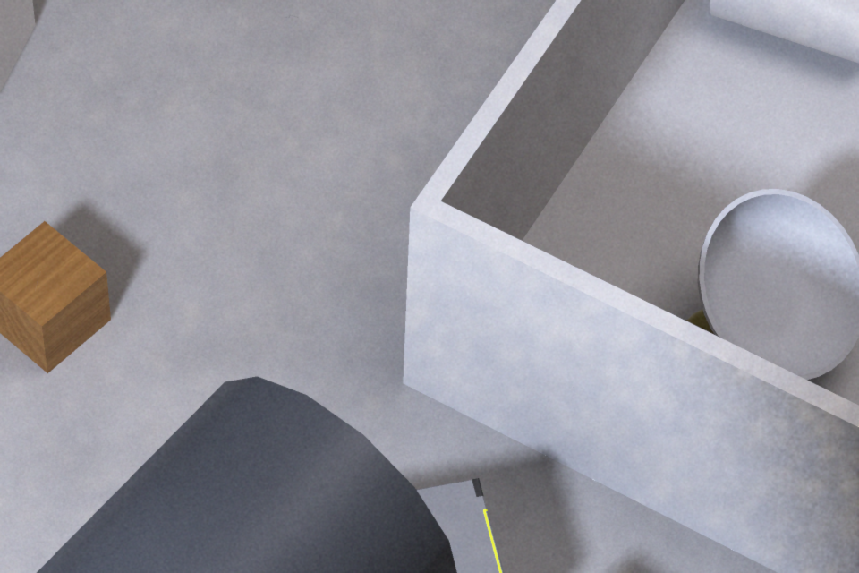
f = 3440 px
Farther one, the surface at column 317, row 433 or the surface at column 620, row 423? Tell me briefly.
Probably the surface at column 620, row 423.
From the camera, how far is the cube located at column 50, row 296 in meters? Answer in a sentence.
I'd estimate 1.84 m.
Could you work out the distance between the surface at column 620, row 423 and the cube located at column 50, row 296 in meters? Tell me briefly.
Best guess: 0.31 m.
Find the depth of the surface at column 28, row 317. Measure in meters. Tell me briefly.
Roughly 1.84 m from the viewpoint.
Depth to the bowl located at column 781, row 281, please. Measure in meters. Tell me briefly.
Depth: 1.87 m.
